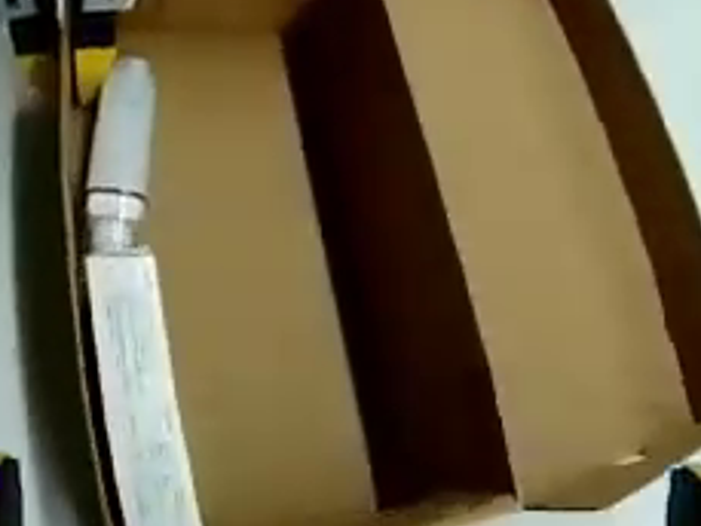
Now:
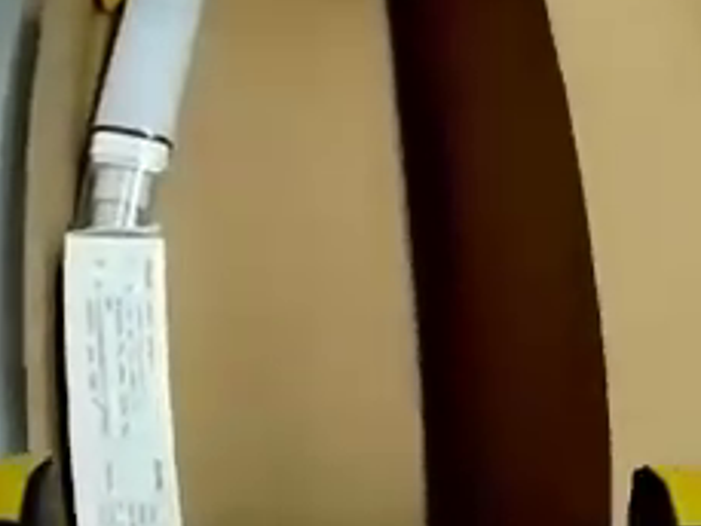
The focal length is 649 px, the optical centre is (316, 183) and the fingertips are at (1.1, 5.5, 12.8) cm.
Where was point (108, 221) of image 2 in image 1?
[107, 252]
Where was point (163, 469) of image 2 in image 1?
[171, 417]
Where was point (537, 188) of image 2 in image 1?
[413, 201]
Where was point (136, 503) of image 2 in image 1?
[154, 443]
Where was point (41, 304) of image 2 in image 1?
[75, 300]
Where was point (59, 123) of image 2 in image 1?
[67, 181]
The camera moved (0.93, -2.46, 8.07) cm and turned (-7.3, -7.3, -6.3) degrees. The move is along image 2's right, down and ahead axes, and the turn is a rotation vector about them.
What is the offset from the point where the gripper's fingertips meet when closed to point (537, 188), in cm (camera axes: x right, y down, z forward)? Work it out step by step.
Same point in image 1: (413, 201)
Lens distortion: small
Without the rotation = (413, 201) rotated by (7.3, 7.3, 6.3) degrees = (502, 133)
Parallax in y = 133 − 188 = -55 px
Pixels from centre = 133 − 183 = -50 px
Depth = (focal length × move down − pixels from centre × move ahead) / parallax = (649 × (-2.46) − (-50) × 8.07) / (-55) = (-1596.54 − (-403.5)) / (-55) = -1193.04 / (-55) = 21.7 cm
Right of the camera ≈ 7.7 cm
Down from the camera ≈ 0.2 cm
Offset = (right, down, depth) − fingertips = (7.7, 0.2, 21.7) − (1.1, 5.5, 12.8) = (6.6, -5.3, 8.9) cm
Would the fingertips close on that exact spot? no
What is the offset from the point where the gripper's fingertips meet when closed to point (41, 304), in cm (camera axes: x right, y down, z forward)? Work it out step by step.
Same point in image 1: (75, 300)
Lens distortion: large, but it has little effect on this depth
Without the rotation = (75, 300) rotated by (7.3, 7.3, 6.3) degrees = (161, 192)
Parallax in x = 161 − 41 = 120 px
Pixels from centre = 161 − 316 = -155 px
Depth = (focal length × move right − pixels from centre × move ahead) / parallax = (649 × 0.93 − (-155) × 8.07) / 120 = (603.57 − (-1250.85)) / 120 = 1854.42 / 120 = 15.5 cm
Right of the camera ≈ -7.1 cm
Down from the camera ≈ 3.1 cm
Offset = (right, down, depth) − fingertips = (-7.1, 3.1, 15.5) − (1.1, 5.5, 12.8) = (-8.2, -2.4, 2.7) cm
Would the fingertips close on that exact spot? no
